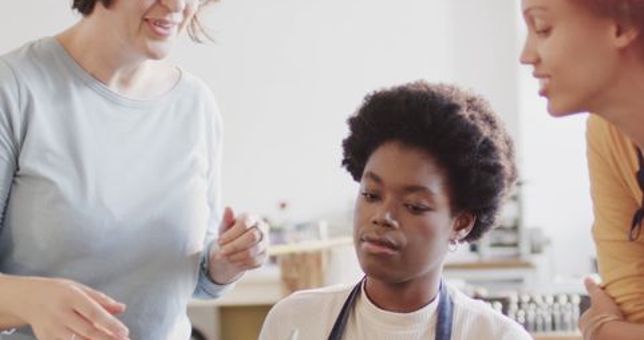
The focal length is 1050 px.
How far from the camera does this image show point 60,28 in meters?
6.77

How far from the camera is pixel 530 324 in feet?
11.4

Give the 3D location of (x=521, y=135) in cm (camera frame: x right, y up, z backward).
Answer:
(120, 21, -629)

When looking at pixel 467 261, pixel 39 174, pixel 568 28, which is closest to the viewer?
pixel 568 28

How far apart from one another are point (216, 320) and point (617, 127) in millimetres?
5209

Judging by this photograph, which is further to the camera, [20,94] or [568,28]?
[20,94]

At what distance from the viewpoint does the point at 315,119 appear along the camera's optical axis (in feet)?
21.4

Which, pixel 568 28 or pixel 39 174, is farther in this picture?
pixel 39 174

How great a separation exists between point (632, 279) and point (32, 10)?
594cm

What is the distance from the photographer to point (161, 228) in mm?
1887

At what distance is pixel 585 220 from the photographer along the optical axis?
20.4ft

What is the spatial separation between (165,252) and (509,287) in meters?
3.94

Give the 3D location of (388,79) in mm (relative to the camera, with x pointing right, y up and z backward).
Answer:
(416, 562, -6511)

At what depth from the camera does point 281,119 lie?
21.5 ft

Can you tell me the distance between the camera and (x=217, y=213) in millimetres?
2146

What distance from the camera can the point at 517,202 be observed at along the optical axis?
5.67m

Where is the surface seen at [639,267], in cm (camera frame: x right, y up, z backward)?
(44, -13, -144)

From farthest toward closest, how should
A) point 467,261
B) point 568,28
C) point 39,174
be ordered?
1. point 467,261
2. point 39,174
3. point 568,28

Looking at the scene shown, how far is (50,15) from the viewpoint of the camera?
6.78m

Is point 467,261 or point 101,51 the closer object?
point 101,51

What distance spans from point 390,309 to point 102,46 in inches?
27.8

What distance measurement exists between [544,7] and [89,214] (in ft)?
2.90

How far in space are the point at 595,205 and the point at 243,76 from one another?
522cm
